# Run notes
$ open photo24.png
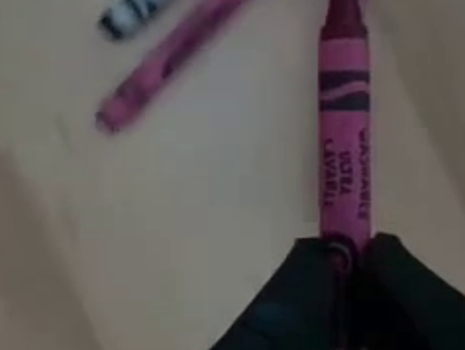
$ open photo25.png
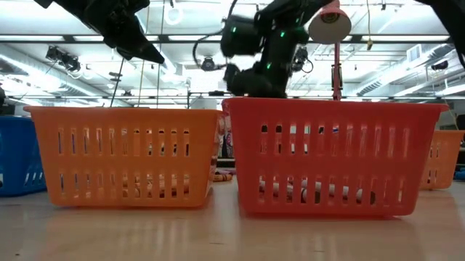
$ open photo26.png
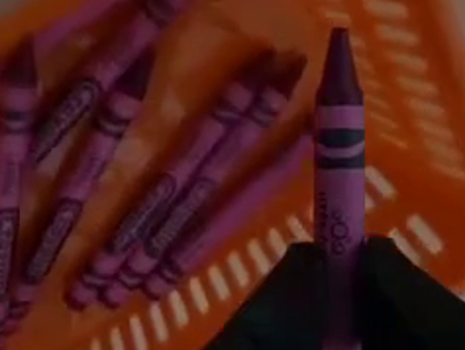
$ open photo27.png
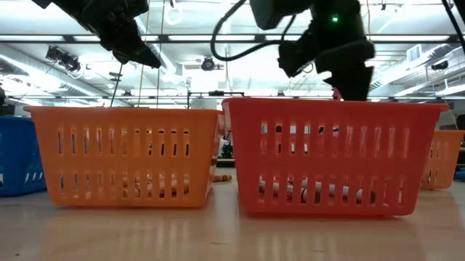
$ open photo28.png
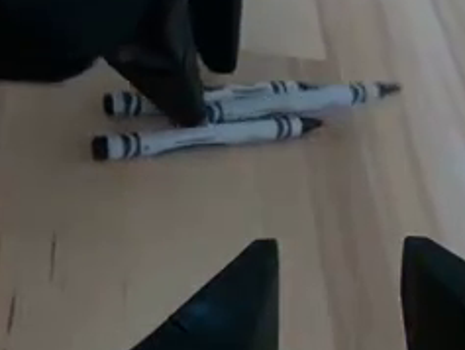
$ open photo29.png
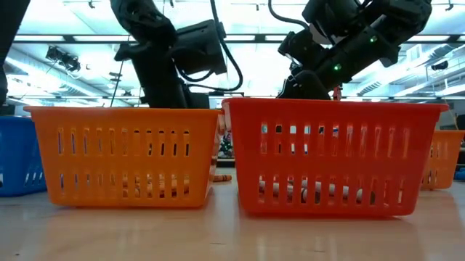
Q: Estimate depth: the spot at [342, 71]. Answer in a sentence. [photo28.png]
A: I'd say 0.286 m.
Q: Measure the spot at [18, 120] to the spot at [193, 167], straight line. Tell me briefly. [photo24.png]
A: Approximately 0.051 m.
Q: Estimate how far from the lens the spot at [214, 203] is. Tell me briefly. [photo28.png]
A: Maybe 0.229 m.
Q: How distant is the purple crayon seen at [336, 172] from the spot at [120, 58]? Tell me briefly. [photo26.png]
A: Approximately 0.083 m.
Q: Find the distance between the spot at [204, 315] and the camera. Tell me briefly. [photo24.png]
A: Maybe 0.180 m.
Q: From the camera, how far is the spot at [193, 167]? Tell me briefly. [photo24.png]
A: Maybe 0.176 m.
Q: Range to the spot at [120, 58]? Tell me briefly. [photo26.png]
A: Approximately 0.160 m.
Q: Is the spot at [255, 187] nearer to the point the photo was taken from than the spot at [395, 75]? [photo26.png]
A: no
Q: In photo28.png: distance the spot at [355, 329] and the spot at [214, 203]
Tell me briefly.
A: Close to 0.065 m.
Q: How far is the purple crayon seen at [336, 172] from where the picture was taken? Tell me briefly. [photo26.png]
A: Looks like 0.095 m.
